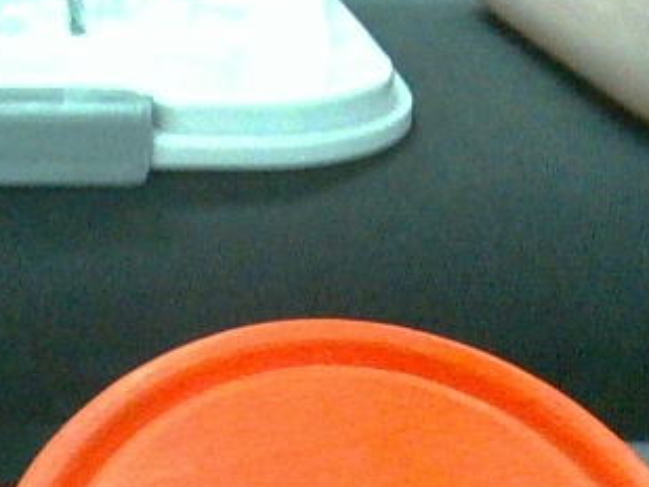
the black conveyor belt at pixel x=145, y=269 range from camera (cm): 23
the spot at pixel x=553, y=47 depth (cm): 37
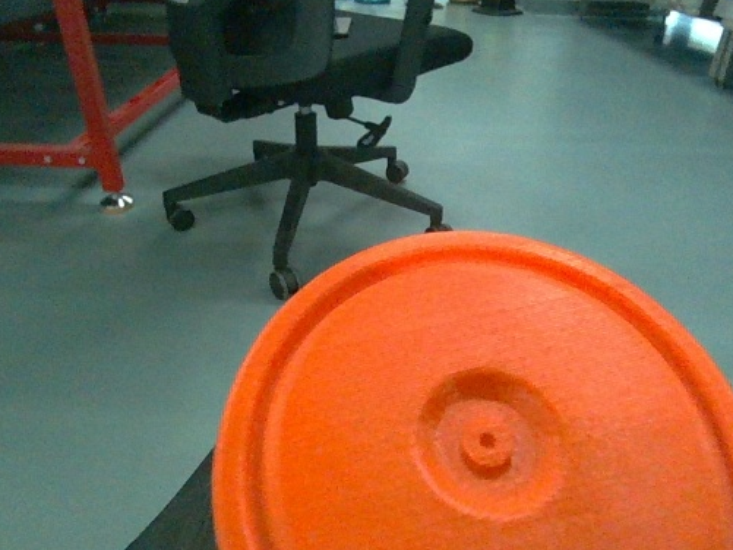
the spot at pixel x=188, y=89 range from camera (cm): 109
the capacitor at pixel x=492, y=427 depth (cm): 7
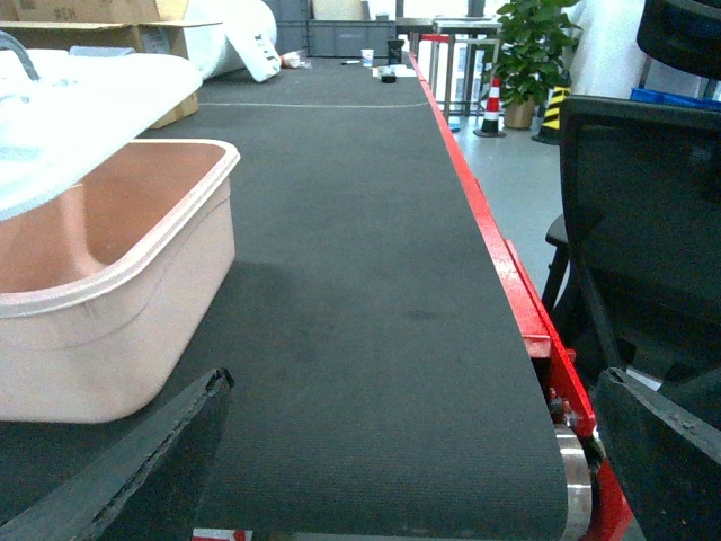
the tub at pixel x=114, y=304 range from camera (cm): 29
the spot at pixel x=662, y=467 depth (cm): 8
